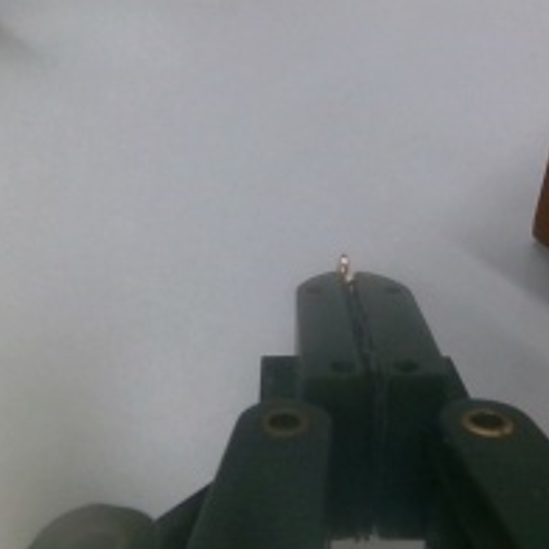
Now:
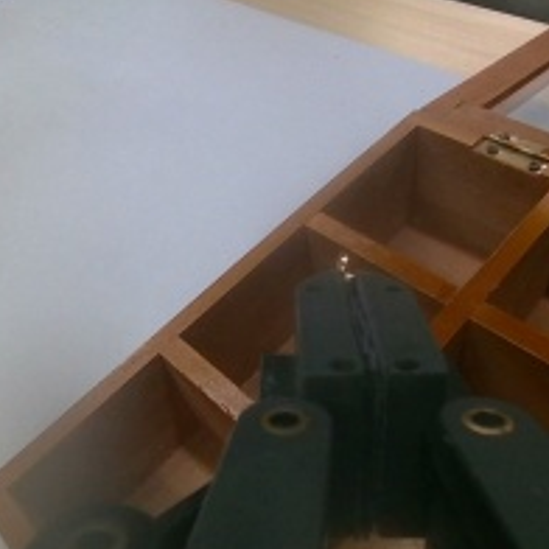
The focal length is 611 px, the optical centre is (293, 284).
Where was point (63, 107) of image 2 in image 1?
out of view
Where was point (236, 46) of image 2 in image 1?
out of view
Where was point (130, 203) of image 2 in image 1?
out of view
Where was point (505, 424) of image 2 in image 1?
on the gripper
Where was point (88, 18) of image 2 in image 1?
out of view
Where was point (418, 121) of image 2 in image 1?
out of view
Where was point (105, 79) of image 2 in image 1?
out of view
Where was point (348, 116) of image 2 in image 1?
out of view
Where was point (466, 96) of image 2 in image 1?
out of view
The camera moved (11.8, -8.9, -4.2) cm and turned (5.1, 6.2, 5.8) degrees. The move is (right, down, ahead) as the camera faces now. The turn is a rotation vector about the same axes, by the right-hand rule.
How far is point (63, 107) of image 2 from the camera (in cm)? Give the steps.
Same point in image 1: out of view, so can't triangulate
Depth ≈ 36.7 cm
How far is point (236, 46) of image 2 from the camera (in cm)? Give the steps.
Same point in image 1: out of view, so can't triangulate
Depth ≈ 38.0 cm
